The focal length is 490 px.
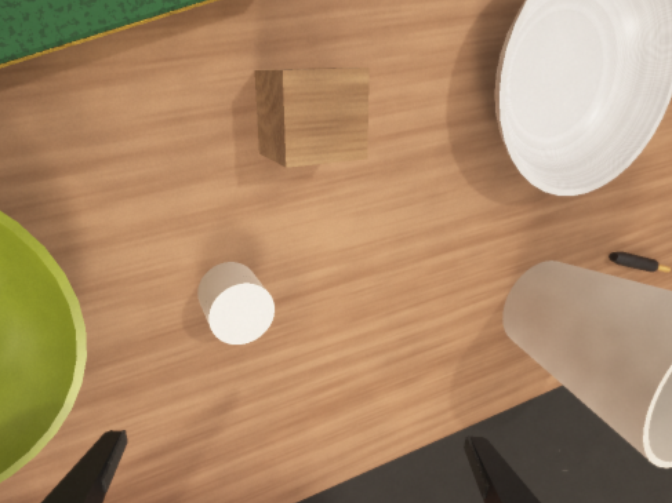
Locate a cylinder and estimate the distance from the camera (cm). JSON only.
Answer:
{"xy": [235, 303], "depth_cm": 18.3}

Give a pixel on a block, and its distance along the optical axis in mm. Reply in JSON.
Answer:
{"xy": [312, 115], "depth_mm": 163}

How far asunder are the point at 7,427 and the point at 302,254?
0.129 metres

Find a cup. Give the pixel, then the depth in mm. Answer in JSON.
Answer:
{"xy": [635, 354], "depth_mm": 211}

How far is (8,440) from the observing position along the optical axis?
0.539 ft

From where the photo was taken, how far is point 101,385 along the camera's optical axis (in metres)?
0.195

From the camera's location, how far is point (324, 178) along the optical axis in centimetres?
20.8

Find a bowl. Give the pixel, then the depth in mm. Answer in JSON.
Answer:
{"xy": [10, 354], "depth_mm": 169}

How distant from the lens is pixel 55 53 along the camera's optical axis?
0.151 m

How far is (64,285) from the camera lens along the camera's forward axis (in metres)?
0.148

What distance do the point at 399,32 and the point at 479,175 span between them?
81mm

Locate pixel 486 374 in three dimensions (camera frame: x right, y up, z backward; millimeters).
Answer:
(88, -72, -296)

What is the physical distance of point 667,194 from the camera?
313 mm

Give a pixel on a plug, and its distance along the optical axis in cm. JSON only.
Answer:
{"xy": [636, 262], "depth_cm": 30.8}

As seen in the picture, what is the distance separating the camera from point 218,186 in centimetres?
18.9

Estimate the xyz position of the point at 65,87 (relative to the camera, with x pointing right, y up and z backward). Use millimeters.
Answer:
(-90, 55, -155)

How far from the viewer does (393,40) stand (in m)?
0.201
